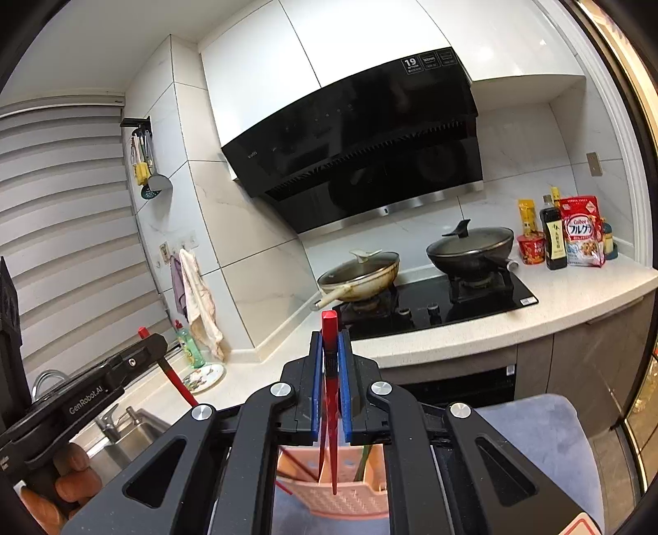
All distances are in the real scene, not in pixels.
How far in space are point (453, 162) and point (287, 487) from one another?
3.519 feet

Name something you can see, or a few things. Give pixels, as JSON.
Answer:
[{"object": "cereal bag", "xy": [582, 229]}]

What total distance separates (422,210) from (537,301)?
0.650 meters

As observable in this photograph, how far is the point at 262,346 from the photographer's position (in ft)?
2.840

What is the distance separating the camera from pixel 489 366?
56.7cm

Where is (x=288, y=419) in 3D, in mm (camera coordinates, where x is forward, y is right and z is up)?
(73, -14, -46)

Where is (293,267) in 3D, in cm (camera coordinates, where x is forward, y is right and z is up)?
(118.9, -17.4, 4.4)

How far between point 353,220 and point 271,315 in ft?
1.780

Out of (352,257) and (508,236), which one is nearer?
(508,236)

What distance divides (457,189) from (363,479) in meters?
1.025

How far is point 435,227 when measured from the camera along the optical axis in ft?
3.465

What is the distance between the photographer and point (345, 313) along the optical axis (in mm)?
987

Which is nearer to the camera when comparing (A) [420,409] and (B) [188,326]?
(A) [420,409]

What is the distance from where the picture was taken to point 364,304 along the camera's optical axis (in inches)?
37.64

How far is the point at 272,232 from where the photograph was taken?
1099 millimetres

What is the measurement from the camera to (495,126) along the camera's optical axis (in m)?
0.803

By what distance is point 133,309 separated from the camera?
33.05 inches
